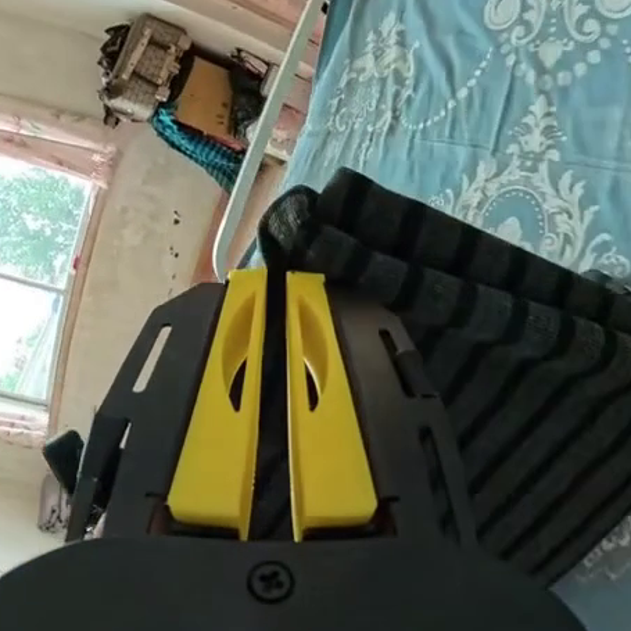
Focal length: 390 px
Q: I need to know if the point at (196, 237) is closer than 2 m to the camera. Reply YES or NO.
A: NO
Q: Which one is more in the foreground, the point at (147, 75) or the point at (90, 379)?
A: the point at (147, 75)
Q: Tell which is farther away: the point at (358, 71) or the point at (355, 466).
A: the point at (358, 71)
